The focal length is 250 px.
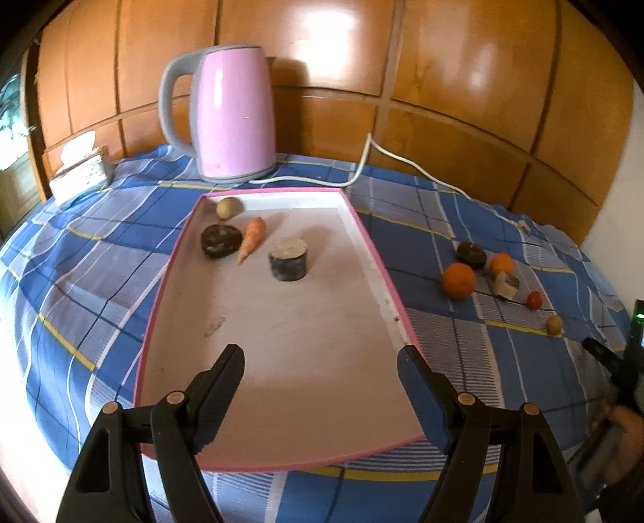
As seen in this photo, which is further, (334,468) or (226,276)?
(226,276)

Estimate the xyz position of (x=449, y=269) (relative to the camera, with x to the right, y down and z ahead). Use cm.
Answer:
(13.6, -1.1, 23.4)

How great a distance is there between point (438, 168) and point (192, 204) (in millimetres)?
495

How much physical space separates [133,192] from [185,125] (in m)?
0.260

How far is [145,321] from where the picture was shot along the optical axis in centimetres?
17.8

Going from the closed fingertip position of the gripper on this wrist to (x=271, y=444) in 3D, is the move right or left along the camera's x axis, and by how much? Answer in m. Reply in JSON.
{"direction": "left", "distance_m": 0.030}

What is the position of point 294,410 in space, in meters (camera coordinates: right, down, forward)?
(-0.017, 0.085, 0.144)

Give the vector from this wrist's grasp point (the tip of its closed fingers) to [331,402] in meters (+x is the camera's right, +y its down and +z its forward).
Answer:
(0.008, 0.047, 0.020)

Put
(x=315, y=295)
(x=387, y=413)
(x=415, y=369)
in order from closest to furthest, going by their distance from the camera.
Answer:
(x=415, y=369) → (x=387, y=413) → (x=315, y=295)

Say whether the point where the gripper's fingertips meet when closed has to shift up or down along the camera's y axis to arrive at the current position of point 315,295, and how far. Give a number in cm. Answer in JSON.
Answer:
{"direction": "up", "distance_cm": 2.2}

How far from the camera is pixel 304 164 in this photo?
44.4cm

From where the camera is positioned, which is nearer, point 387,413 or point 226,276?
point 387,413

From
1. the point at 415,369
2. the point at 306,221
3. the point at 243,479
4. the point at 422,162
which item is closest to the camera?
the point at 415,369

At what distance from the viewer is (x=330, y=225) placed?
0.296m

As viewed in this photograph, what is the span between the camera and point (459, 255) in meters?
0.288

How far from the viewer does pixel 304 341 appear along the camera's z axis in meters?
0.183

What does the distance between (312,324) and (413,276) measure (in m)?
0.131

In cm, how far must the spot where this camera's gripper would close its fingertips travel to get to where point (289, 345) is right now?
5.5

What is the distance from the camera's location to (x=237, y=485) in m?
0.108

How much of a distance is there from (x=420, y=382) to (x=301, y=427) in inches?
3.61

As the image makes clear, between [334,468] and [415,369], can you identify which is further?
[334,468]

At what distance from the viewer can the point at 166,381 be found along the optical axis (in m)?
0.144

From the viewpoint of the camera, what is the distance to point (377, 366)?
0.172 metres

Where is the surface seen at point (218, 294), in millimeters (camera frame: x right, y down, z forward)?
(-90, 13, 206)

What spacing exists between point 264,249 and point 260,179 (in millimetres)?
198

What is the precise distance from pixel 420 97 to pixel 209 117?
398 millimetres

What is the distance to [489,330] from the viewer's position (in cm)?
21.2
